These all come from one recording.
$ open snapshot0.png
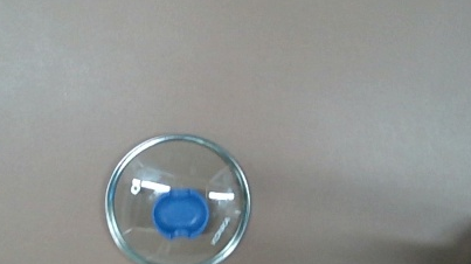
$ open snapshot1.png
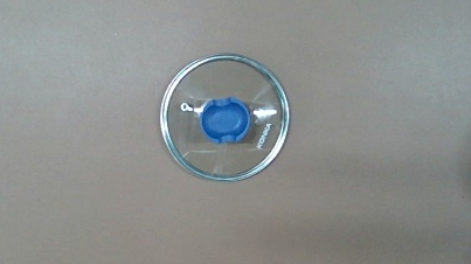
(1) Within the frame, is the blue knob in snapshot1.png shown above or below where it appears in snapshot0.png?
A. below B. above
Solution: B. above
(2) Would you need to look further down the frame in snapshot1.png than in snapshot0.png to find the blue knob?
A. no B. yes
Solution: A. no
